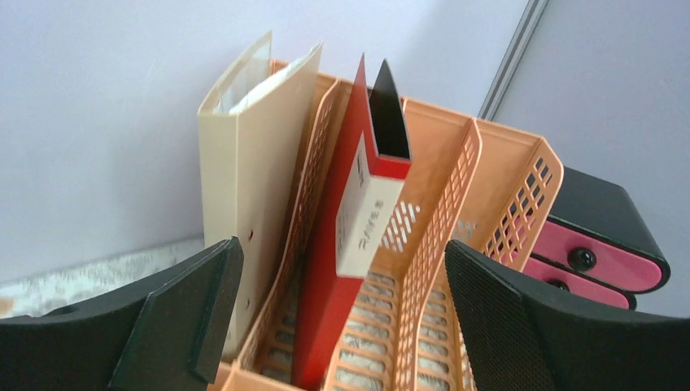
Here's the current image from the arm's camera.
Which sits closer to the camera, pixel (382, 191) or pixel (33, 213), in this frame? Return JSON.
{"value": "pixel (382, 191)"}
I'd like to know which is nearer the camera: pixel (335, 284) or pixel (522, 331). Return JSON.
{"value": "pixel (522, 331)"}
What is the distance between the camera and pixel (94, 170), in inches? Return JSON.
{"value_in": 15.5}
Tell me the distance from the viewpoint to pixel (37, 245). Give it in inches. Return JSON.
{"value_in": 15.9}
